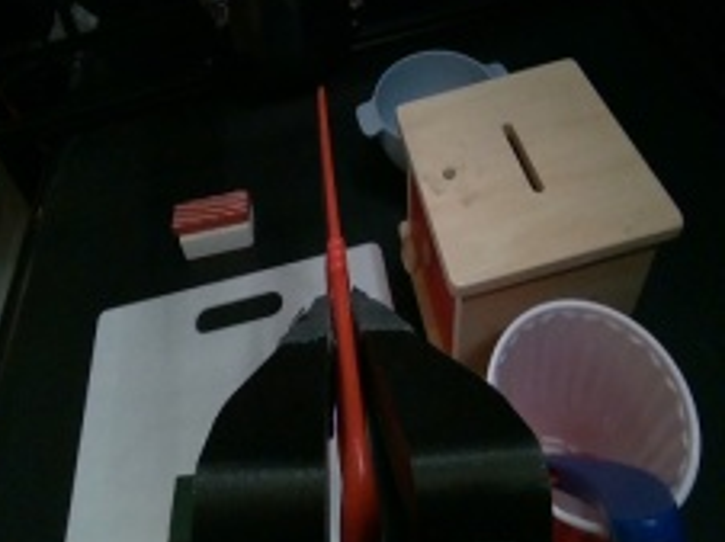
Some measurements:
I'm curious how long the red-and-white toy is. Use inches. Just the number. 2.9
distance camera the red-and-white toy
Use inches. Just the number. 19.0
